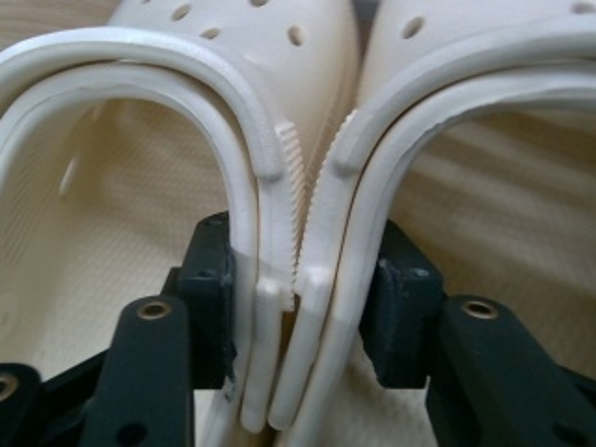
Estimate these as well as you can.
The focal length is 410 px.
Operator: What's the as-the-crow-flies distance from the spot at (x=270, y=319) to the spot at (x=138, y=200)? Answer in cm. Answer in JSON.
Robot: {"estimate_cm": 12.4}
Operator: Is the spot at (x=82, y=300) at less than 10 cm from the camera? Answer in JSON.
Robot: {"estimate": false}
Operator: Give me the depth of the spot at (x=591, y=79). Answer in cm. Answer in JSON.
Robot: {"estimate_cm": 6.5}
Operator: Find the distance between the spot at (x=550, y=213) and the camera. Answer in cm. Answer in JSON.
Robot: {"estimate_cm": 15.5}
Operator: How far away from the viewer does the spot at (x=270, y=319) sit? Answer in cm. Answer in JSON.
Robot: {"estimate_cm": 8.3}
